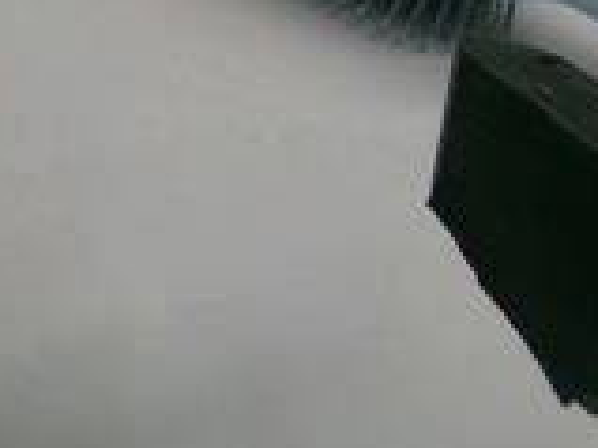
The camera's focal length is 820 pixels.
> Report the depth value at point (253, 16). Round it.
roughly 24 centimetres
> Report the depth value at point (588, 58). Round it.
roughly 27 centimetres
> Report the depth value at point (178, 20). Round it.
roughly 23 centimetres
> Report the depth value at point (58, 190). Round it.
roughly 18 centimetres
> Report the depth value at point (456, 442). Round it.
roughly 17 centimetres
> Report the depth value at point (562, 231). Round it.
roughly 9 centimetres
